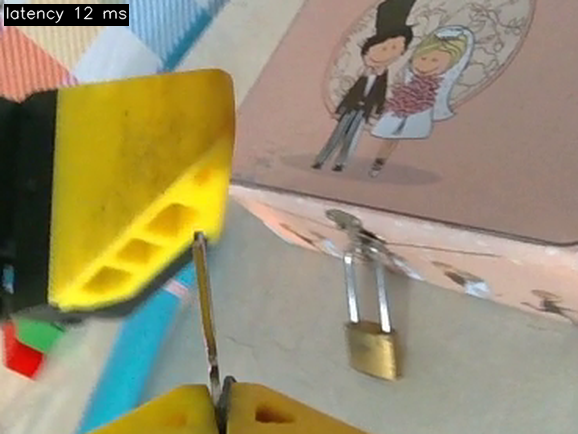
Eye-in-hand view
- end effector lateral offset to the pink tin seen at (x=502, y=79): Right by 126 millimetres
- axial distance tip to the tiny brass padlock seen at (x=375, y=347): 182 millimetres
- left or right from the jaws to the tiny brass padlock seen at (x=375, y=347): Right
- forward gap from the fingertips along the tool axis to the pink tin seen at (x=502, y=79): 199 millimetres
